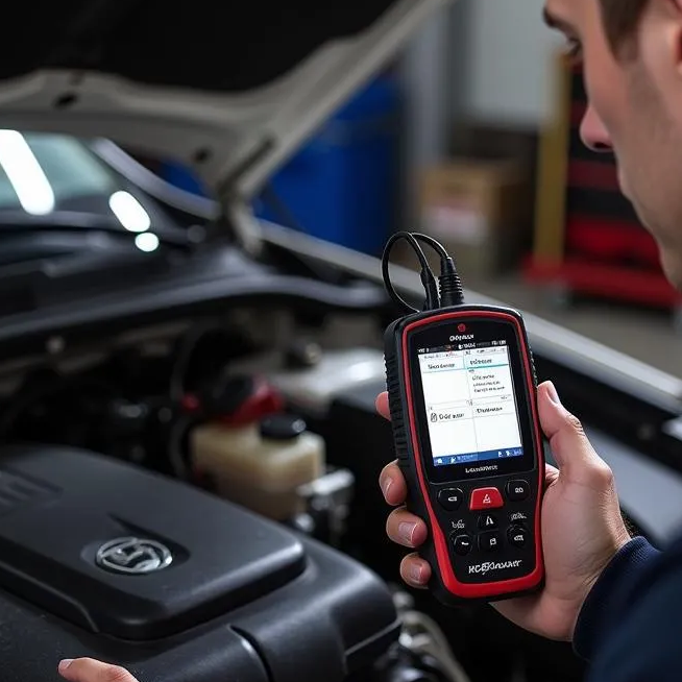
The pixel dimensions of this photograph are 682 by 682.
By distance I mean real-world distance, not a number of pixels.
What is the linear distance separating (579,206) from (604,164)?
210 mm

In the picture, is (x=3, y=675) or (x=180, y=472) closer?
(x=3, y=675)

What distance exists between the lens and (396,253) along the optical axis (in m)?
3.43

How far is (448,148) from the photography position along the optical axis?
18.0 ft

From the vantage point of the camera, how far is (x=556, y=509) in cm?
112

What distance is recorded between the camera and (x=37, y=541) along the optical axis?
1.25 m

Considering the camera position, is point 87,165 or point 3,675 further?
point 87,165

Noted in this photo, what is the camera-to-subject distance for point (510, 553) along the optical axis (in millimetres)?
1105

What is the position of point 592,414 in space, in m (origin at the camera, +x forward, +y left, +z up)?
(1.83, -0.37, -0.11)

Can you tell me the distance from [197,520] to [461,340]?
348mm

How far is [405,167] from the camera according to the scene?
538 centimetres

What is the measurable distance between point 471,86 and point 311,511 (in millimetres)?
3905

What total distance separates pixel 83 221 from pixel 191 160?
234 mm

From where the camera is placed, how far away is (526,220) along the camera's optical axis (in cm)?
533

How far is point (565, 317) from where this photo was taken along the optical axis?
4755 millimetres

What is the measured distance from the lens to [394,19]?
1.80 metres

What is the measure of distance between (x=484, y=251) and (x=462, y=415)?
4040mm

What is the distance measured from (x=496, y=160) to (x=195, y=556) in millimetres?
4477

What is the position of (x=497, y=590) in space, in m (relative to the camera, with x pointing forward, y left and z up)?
(1.10, -0.14, -0.22)

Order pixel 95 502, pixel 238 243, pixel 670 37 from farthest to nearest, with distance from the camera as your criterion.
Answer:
pixel 238 243, pixel 95 502, pixel 670 37

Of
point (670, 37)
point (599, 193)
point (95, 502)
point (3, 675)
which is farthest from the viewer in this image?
point (599, 193)

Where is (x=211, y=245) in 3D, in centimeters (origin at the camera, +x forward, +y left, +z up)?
(193, 20, 15)

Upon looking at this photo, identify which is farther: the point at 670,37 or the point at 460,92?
the point at 460,92
